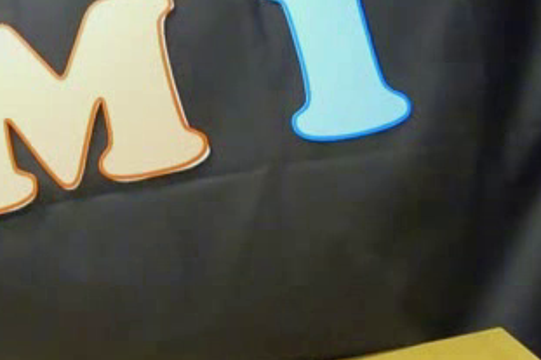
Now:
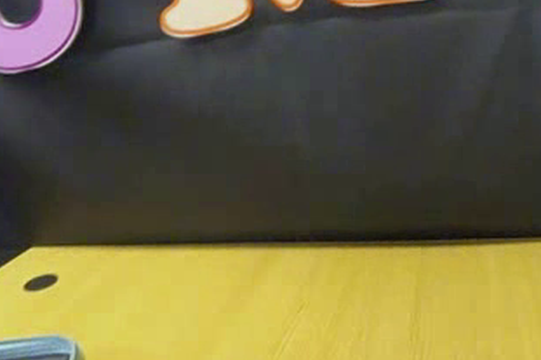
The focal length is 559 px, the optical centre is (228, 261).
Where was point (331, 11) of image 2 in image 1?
[106, 187]
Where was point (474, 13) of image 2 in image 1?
[230, 176]
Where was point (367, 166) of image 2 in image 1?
[147, 320]
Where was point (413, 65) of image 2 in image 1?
[178, 228]
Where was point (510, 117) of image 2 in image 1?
[269, 263]
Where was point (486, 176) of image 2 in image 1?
[254, 317]
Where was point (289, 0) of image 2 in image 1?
[69, 179]
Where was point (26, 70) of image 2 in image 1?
out of view
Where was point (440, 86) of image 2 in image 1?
[204, 244]
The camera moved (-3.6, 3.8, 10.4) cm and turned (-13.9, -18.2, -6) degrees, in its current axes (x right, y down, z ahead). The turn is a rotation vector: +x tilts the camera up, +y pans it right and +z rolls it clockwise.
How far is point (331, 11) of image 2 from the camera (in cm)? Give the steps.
Match in image 1: (106, 187)
Lens distortion: too large to triangulate
Estimated depth ≈ 59.6 cm
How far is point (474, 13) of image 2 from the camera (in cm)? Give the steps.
Match in image 1: (230, 176)
Lens distortion: too large to triangulate
Estimated depth ≈ 54.8 cm
